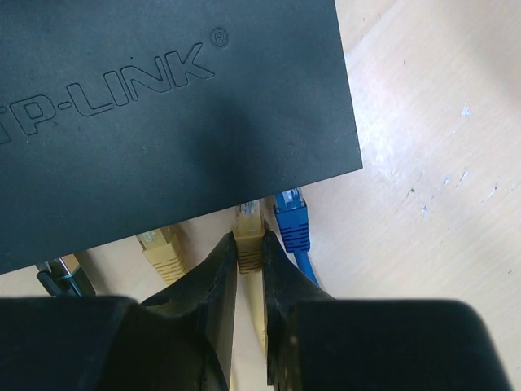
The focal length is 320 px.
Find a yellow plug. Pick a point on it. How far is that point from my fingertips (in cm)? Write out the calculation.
Where the fingertips would meet: pixel (250, 239), depth ≈ 14.9 cm
Yellow plug: pixel (159, 243), depth ≈ 14.0 cm
Forward = object depth − fingertip depth = 14.0 − 14.9 = -0.9 cm
Right of the fingertips ≈ -3.9 cm
Down from the fingertips ≈ 0.1 cm
Total distance = √(forward² + right² + down²) = √((-0.9)² + (-3.9)² + 0.1²) = 4.0 cm
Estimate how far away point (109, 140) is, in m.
0.107
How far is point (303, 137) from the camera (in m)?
0.110
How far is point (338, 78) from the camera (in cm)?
10.3
